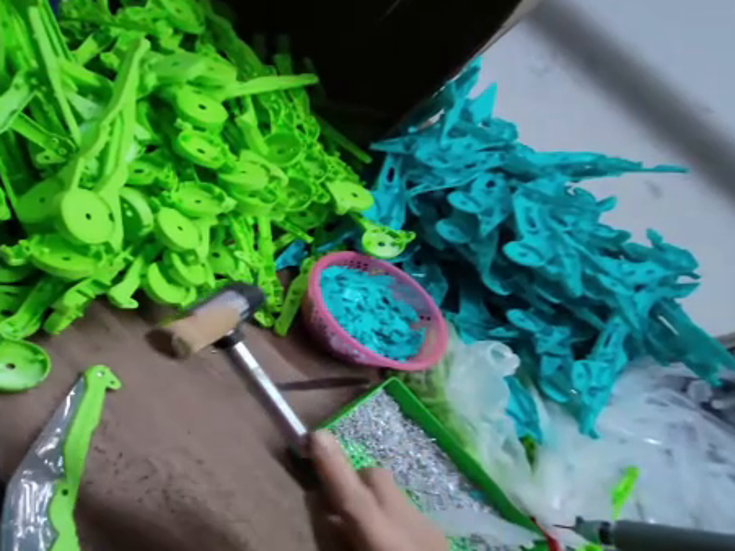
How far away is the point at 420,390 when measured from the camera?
538mm

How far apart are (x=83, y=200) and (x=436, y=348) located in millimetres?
381

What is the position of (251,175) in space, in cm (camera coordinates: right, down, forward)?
(-10.0, -10.8, 44.0)

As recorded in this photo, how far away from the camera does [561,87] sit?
6.151 feet

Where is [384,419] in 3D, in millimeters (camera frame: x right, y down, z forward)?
(12, 175, 480)

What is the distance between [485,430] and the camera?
0.499 metres

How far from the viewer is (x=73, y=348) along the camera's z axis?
0.337 metres

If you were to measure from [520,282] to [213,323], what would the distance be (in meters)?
0.537

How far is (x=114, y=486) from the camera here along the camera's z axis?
29.7cm

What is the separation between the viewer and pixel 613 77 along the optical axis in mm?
1757

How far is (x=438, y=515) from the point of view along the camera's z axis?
458mm

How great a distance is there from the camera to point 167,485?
321 millimetres

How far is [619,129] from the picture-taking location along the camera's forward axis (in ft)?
6.006

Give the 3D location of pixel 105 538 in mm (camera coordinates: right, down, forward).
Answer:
(-156, 209, 272)
